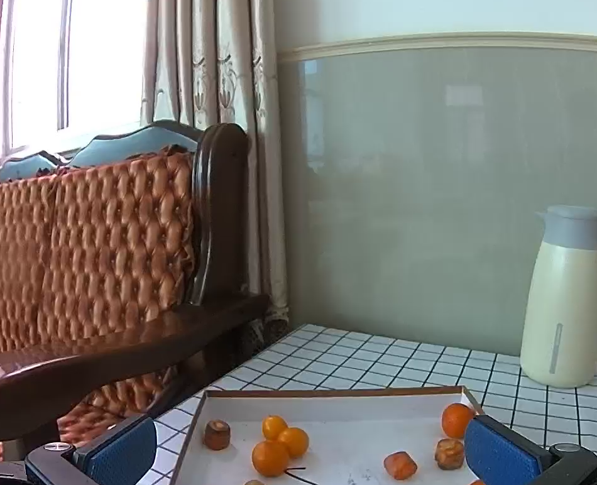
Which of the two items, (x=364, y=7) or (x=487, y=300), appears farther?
(x=364, y=7)

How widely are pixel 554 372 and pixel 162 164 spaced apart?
78.1cm

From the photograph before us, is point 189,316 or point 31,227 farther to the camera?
point 31,227

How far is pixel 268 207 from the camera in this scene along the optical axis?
923 mm

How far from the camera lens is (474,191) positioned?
2.551 feet

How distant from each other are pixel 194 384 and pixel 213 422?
1.042 ft

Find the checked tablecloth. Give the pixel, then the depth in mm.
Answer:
(376, 355), 768 mm

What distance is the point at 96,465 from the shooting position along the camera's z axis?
94 millimetres

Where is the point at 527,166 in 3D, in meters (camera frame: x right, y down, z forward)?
(0.385, -0.139, 0.728)

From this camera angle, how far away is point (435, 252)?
32.50 inches

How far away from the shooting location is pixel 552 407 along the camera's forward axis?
1.822 ft

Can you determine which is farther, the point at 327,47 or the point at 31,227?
the point at 31,227

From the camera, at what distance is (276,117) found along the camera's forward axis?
0.91m

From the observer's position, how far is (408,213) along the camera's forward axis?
0.84m

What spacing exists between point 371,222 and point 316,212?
11.7 cm

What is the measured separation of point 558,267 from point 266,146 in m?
0.57

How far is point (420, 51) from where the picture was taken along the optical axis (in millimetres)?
794

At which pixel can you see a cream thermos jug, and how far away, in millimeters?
(567,298), 593 millimeters

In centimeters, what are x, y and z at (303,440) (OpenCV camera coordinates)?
(0.4, 21.3, 47.6)
